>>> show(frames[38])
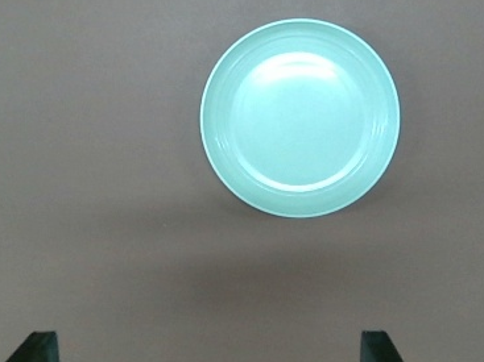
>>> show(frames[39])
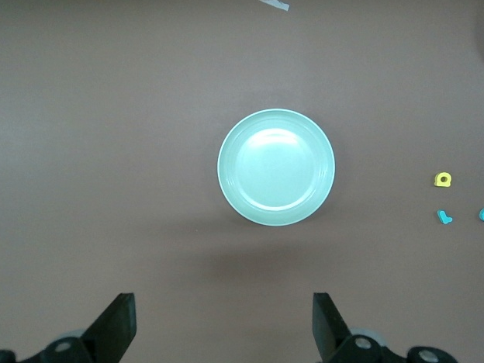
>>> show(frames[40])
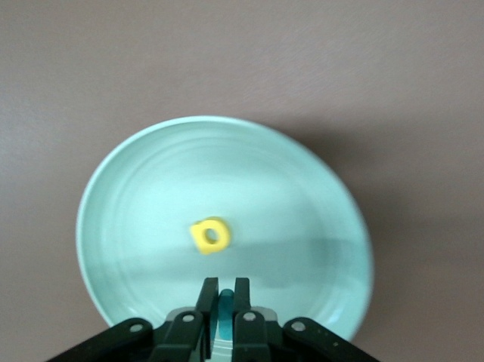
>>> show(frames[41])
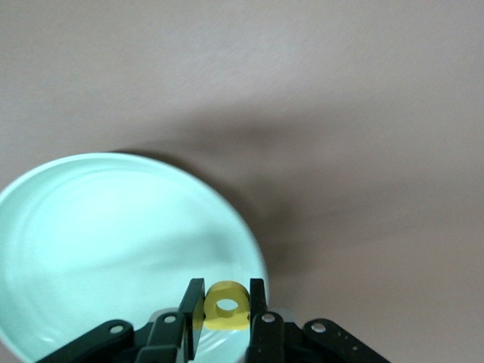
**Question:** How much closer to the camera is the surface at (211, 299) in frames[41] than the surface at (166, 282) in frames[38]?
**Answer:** 41.7 cm

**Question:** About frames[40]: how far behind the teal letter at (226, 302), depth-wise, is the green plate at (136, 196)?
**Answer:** 5.9 cm

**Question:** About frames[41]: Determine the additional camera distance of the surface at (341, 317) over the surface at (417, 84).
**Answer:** 5.1 cm

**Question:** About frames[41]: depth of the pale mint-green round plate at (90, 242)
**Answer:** 21.6 cm

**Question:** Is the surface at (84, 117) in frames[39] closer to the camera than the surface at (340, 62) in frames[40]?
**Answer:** no

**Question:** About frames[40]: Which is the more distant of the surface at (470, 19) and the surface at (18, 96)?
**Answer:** the surface at (18, 96)

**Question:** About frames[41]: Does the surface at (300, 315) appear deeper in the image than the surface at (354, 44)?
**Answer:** yes

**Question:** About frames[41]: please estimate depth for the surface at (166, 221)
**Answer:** 21.3 cm

